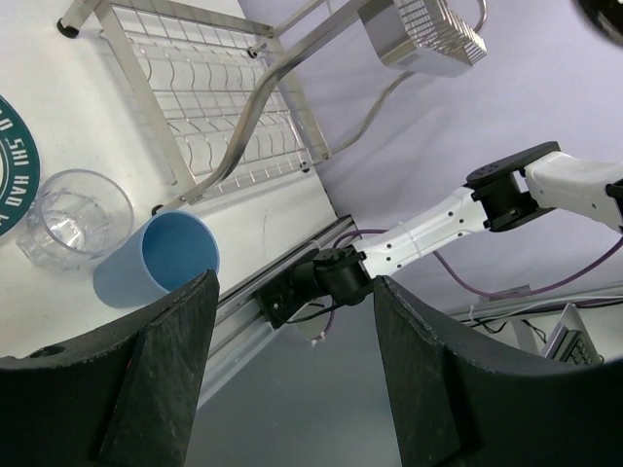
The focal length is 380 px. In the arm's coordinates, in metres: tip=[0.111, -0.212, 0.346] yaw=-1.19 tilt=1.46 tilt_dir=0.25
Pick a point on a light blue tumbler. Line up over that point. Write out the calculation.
Light blue tumbler: pixel (173, 248)
Where the gripper would land: (7, 370)
Offset right in the image: about 0.089 m
Offset up in the image: about 0.137 m
Image right, in the arm's axes = (cos(yaw), sin(yaw)) = (cos(-1.19), sin(-1.19)) = (0.372, -0.928)
Image up, in the arm's axes = (-sin(yaw), cos(yaw)) = (0.928, 0.372)
Move = offset right * image right + offset up * image up = 0.089 * (0.372, -0.928) + 0.137 * (0.928, 0.372) = (0.160, -0.032) m
Goal = tip + move = (0.111, -0.212) + (0.160, -0.032) = (0.271, -0.244) m
Length of the move = sqrt(0.160^2 + (-0.032)^2) = 0.163 m
Lined up already (within 0.02 m)? 0.163 >= 0.02, so no
